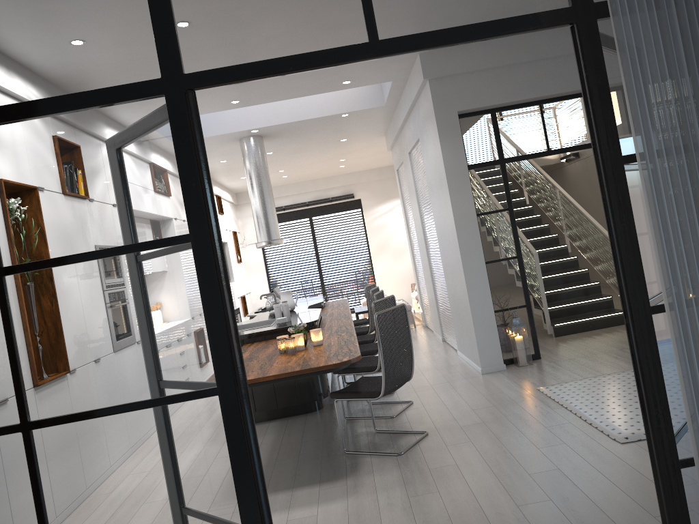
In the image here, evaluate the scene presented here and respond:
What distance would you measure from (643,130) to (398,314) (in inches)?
115

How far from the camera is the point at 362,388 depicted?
14.9ft

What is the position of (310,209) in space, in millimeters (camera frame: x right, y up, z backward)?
(-936, 883, -14694)

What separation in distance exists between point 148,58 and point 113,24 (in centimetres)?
16

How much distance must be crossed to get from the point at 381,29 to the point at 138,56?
2.66ft

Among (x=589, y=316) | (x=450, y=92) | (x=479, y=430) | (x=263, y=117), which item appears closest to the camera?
(x=479, y=430)

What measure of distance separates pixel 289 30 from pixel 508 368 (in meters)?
5.00

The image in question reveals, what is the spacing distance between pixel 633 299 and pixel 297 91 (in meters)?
5.33

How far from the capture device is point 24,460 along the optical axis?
198 centimetres

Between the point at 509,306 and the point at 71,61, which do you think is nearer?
the point at 71,61

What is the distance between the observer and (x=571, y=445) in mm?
3866

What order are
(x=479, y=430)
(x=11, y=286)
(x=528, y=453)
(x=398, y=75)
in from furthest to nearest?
(x=398, y=75) > (x=479, y=430) > (x=528, y=453) > (x=11, y=286)

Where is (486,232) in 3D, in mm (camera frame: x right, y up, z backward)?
(1451, 147, -6414)

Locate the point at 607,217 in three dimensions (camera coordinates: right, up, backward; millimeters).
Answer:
(869, 95, -2042)

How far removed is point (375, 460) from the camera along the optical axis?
4.26 m

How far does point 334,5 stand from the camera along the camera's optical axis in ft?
6.64

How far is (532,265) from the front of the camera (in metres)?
7.61

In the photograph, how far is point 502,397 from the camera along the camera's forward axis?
5235mm

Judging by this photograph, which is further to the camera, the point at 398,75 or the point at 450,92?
the point at 398,75

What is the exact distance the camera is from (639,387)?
2.03 metres

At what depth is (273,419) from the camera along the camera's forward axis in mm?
5876

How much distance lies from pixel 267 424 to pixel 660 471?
425cm
